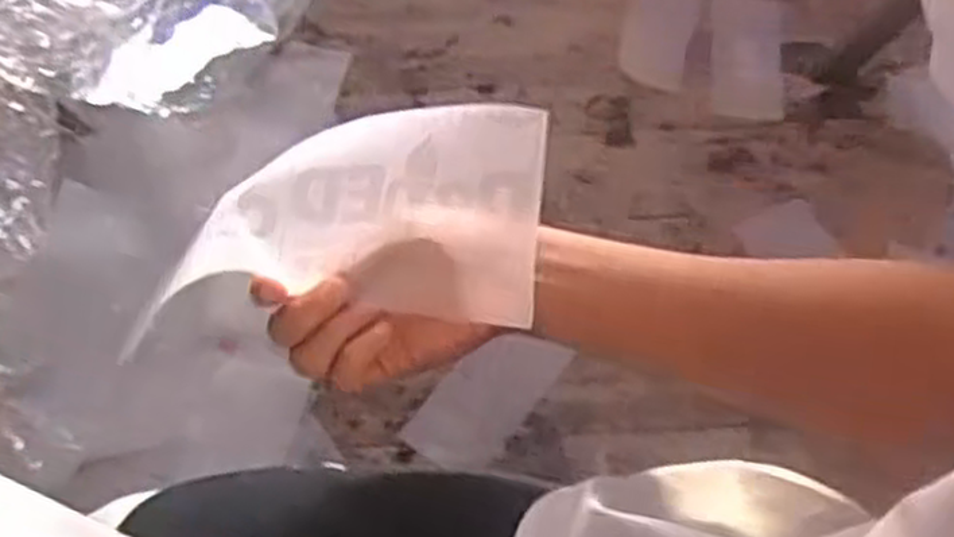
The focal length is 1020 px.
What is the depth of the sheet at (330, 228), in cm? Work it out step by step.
Edge pixels: (124, 344), (533, 311)
Actual size: about 20.5 cm
Size in pixels = sqrt((533 - 124)^2 + (344 - 311)^2) = 410 px
Distance = focal length * actual size / size in pixels = 1020 * 20.5 / 410 = 51.0 cm
